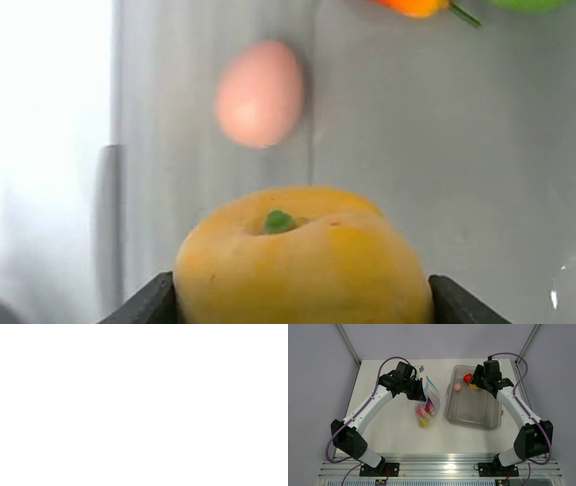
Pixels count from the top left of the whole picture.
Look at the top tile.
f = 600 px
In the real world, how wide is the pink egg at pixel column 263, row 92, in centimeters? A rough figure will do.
I'd estimate 5 cm.

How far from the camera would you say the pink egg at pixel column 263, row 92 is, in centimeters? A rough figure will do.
Its depth is about 31 cm.

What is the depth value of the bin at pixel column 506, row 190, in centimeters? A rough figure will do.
Somewhere near 31 cm.

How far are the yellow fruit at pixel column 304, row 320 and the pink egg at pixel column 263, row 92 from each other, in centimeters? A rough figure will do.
21 cm

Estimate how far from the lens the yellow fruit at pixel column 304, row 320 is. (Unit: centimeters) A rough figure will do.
11 cm or so.

